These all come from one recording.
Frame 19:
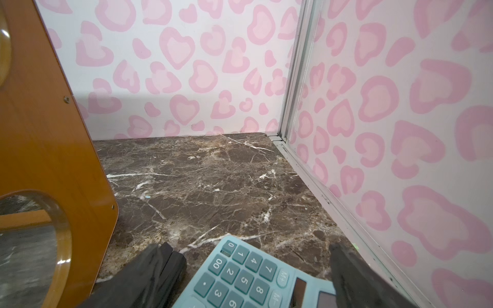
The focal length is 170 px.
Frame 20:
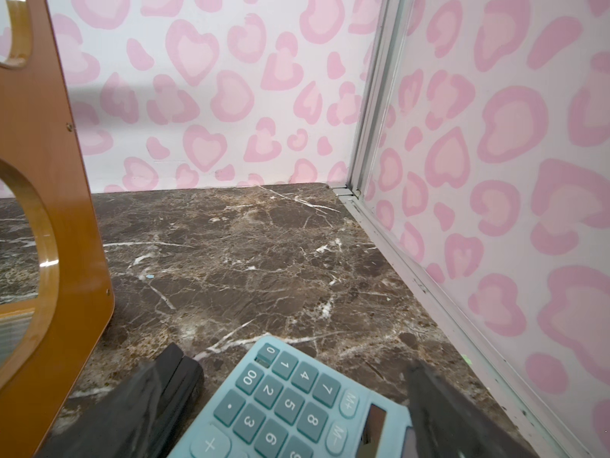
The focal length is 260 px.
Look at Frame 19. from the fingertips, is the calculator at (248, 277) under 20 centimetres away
yes
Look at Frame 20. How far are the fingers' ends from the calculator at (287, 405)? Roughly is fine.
about 9 centimetres
